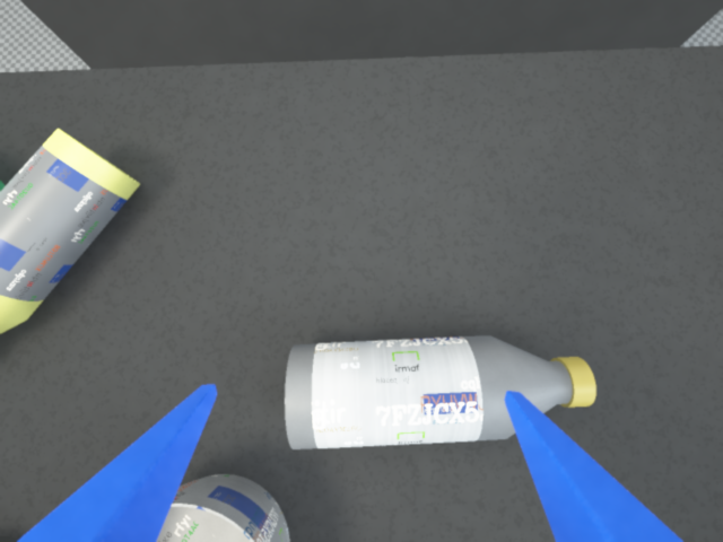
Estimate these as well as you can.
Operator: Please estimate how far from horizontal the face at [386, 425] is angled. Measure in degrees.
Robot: 27
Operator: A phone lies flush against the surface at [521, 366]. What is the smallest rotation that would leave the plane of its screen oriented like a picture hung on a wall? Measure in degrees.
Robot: 50
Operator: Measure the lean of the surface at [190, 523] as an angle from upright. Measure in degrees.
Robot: 90
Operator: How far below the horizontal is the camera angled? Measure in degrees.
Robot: 80
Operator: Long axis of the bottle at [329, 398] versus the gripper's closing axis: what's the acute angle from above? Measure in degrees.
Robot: 4
